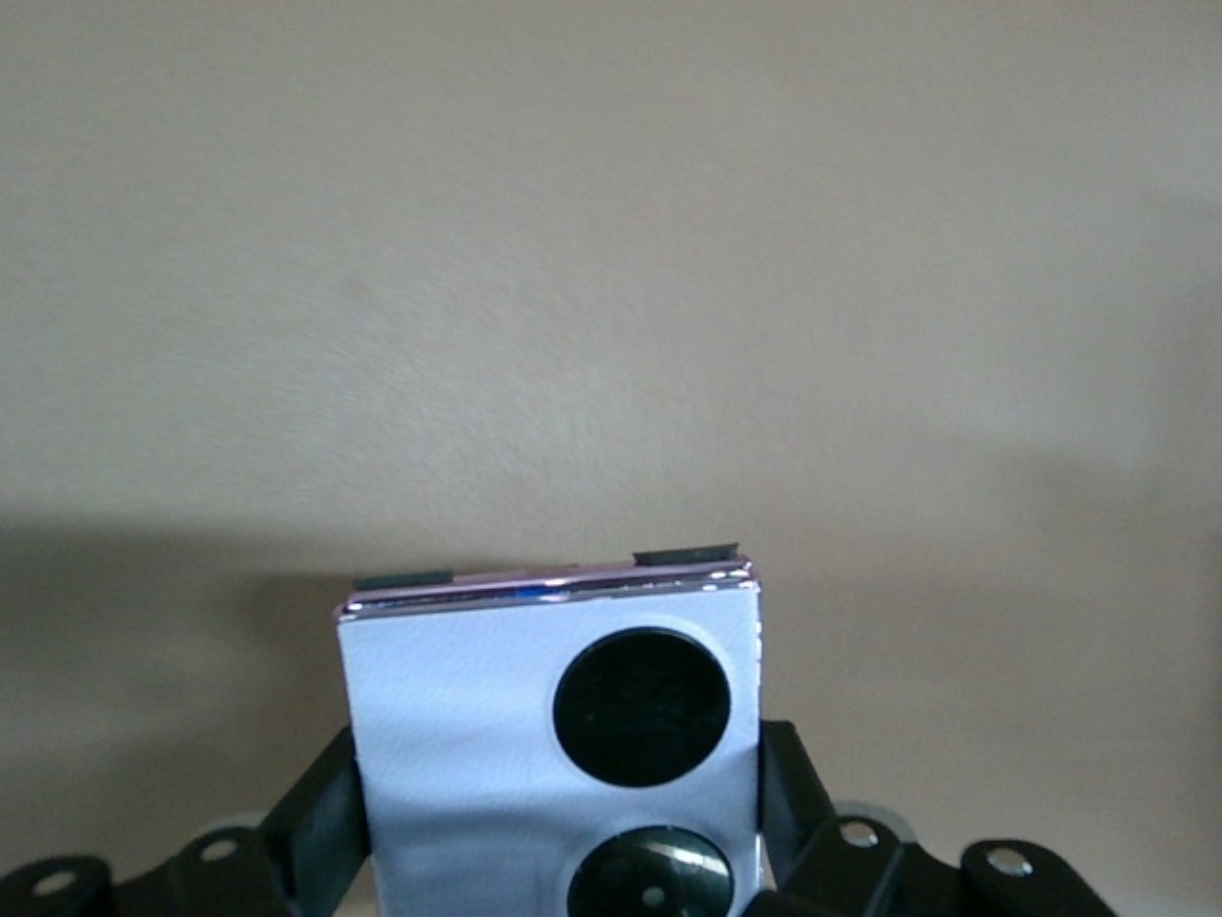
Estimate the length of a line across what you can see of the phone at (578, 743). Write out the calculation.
Physical size ≈ 7.2 cm
Endpoints: (360, 764), (759, 727)
Size in the image = √((759 − 360)² + (764 − 727)²) = 401 px
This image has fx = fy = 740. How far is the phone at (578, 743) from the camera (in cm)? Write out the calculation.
Distance from the camera = focal length × physical size / size in the image = 740 × 7.2 / 401 = 13.3 cm
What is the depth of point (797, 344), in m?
0.25
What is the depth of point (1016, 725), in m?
0.28
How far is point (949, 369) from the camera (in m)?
0.27
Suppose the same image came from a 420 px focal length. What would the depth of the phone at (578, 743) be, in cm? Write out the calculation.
Distance from the camera = focal length × physical size / size in the image = 420 × 7.2 / 401 = 7.5 cm
